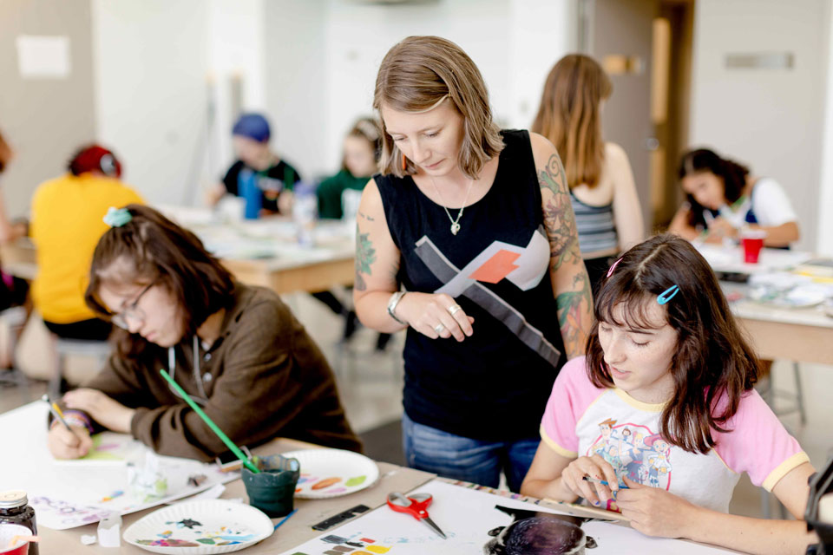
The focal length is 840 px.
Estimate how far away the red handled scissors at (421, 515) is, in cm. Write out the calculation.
Edges: (386, 502), (446, 535)
Actual size across the view ≈ 11.1 cm
Apparent size = √((446 - 386)² + (535 - 502)²) = 68 px
Depth = focal length × actual size / apparent size = 840 × 11.1 / 68 = 137.1 cm
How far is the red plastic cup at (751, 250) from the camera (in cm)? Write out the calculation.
Edges: (751, 237), (751, 264)
Actual size across the view ≈ 9.4 cm
Apparent size = 264 - 237 = 27 px
Depth = focal length × actual size / apparent size = 840 × 9.4 / 27 = 292.4 cm
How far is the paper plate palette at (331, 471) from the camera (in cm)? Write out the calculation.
Edges: (297, 482), (379, 473)
Actual size across the view ≈ 15.1 cm
Apparent size = √((379 - 297)² + (482 - 473)²) = 82 px
Depth = focal length × actual size / apparent size = 840 × 15.1 / 82 = 154.7 cm
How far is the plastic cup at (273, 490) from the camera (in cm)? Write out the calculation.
Edges: (271, 455), (271, 518)
Actual size across the view ≈ 10.2 cm
Apparent size = 518 - 455 = 63 px
Depth = focal length × actual size / apparent size = 840 × 10.2 / 63 = 136.0 cm
